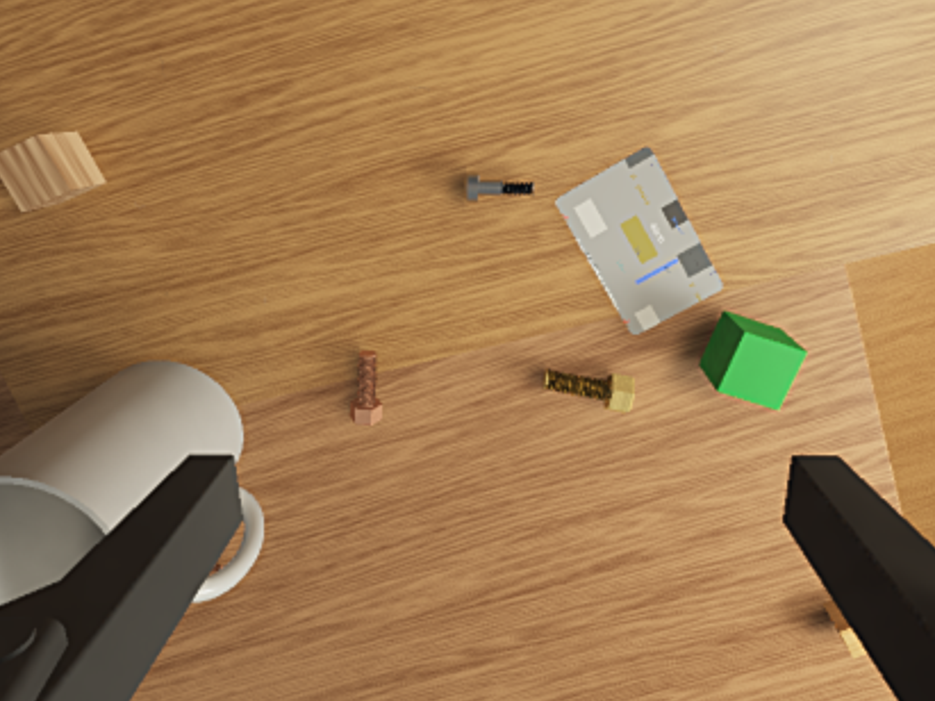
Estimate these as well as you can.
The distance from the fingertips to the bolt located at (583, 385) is 0.256 m.
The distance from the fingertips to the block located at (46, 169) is 0.310 m.
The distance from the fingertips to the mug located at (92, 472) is 0.247 m.
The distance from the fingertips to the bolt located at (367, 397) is 0.269 m.
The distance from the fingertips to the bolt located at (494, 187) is 0.236 m.
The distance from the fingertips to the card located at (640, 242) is 0.255 m.
